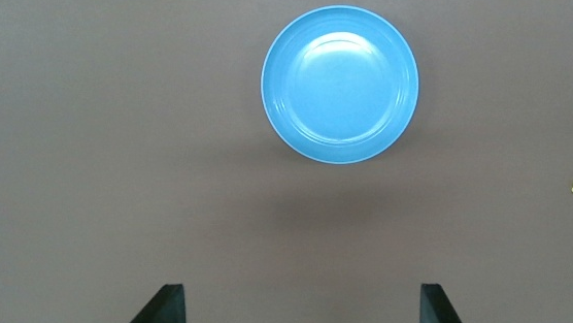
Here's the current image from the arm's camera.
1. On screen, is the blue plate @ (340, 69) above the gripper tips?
yes
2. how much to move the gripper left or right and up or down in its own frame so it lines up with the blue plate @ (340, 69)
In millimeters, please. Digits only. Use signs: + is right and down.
[+25, -124]
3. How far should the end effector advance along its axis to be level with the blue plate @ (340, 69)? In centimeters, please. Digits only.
36.3
